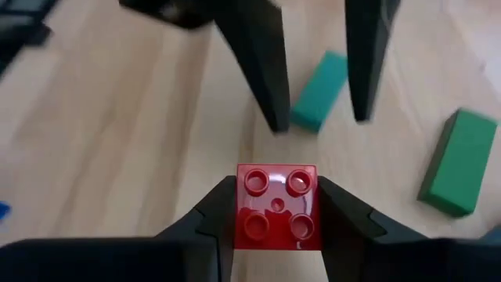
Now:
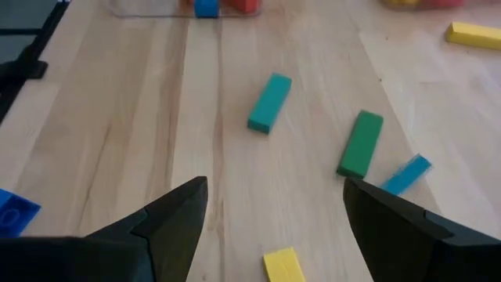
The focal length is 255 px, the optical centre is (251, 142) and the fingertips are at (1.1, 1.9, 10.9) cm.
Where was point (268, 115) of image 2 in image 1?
[319, 107]
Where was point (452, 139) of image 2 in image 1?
out of view
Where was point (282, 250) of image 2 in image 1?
out of view
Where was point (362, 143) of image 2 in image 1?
[463, 158]
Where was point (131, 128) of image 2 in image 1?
[137, 114]
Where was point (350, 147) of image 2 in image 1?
[444, 163]
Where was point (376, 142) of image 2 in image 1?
[487, 157]
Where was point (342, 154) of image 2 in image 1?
[428, 170]
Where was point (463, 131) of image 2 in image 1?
out of view
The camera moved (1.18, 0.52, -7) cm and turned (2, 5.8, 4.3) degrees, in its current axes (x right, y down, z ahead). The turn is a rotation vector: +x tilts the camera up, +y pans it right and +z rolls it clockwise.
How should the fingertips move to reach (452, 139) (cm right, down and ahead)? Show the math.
Same point in image 1: out of view, so can't triangulate
Estimated depth ≈ 25.7 cm
Right of the camera ≈ 20.6 cm
Down from the camera ≈ -0.3 cm
Offset = (right, down, depth) − fingertips = (20.6, -0.3, 25.7) − (1.1, 1.9, 10.9) = (19.5, -2.2, 14.8) cm
Is that point where the fingertips would close? no
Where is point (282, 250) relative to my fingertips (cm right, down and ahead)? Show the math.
Same point in image 1: out of view, so can't triangulate
Estimated depth ≈ 18.8 cm
Right of the camera = (x − centre x) × depth ÷ focal length = (282 − 251) × 18.8 ÷ 255 = 2.3 cm
Down from the camera = (y − centre y) × depth ÷ focal length = (250 − 142) × 18.8 ÷ 255 = 8.0 cm
Offset = (right, down, depth) − fingertips = (2.3, 8.0, 18.8) − (1.1, 1.9, 10.9) = (1.2, 6.1, 7.9) cm
Is that point where the fingertips would close? no
